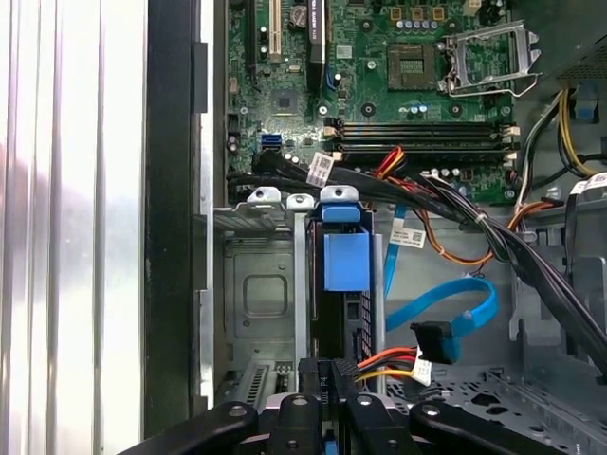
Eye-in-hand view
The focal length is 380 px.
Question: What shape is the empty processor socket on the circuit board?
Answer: It is roughly square.

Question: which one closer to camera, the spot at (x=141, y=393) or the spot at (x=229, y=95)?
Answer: The spot at (x=141, y=393).

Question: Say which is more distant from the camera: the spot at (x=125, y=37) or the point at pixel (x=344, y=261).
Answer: The spot at (x=125, y=37).

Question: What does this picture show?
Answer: It shows the inside of an open desktop computer case, with a green circuit board, bundled cables and metal drive bays, and a black gripper at the bottom edge.

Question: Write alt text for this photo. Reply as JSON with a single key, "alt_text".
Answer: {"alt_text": "View from above a black gripper into an open computer case with a green motherboard, colored wires and a metal drive cage."}

